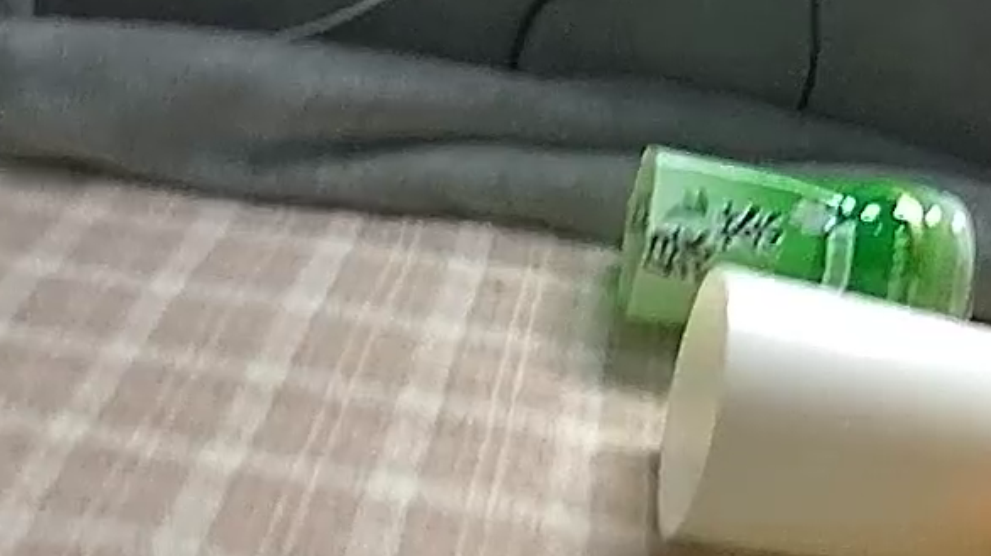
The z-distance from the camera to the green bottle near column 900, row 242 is 32.5 cm.
